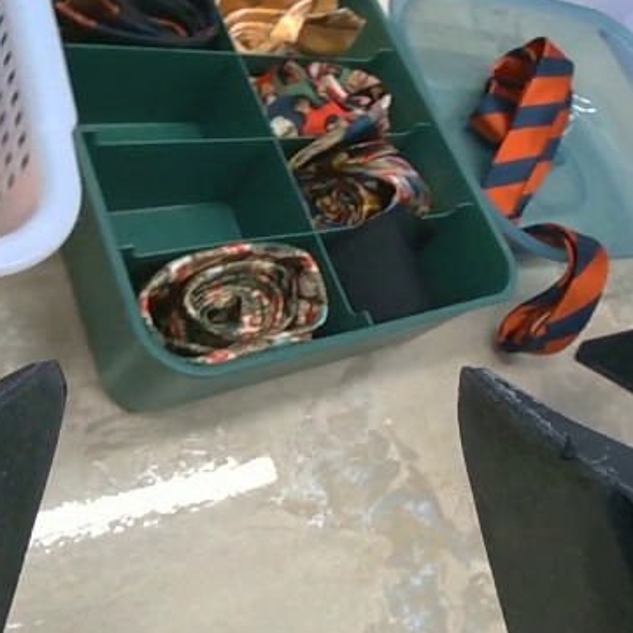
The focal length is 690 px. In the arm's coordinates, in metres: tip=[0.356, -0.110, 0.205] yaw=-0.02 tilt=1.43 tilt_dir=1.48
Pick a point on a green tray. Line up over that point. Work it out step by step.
Green tray: at (181, 156)
Where the gripper would land: (71, 539)
Error right in the picture ~ 0.015 m
Error up in the picture ~ 0.182 m
Picture right, in the arm's axes = (cos(yaw), sin(yaw)) = (cos(-0.02), sin(-0.02)) = (1.000, -0.020)
Picture up, in the arm's axes = (-sin(yaw), cos(yaw)) = (0.020, 1.000)
Move = error right * picture right + error up * picture up = 0.015 * (1.000, -0.020) + 0.182 * (0.020, 1.000) = (0.019, 0.182) m
Target = tip + move = (0.356, -0.110) + (0.019, 0.182) = (0.375, 0.072) m
Length of the move = sqrt(0.019**2 + 0.182**2) = 0.183 m
Lined up already (within 0.02 m)? 0.183 >= 0.02, so no
